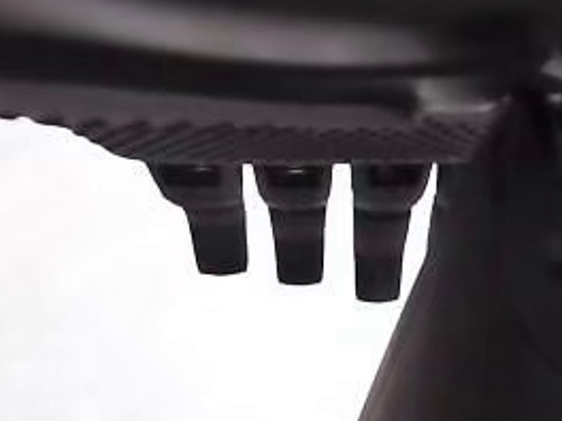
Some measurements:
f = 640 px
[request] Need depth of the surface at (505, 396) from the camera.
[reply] around 5.7cm
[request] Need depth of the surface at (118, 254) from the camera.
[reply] around 41.0cm
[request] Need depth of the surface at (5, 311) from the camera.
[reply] around 40.7cm
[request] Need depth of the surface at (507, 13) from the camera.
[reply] around 5.0cm
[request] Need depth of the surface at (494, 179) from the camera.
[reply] around 5.9cm
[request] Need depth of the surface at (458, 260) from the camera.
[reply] around 6.2cm
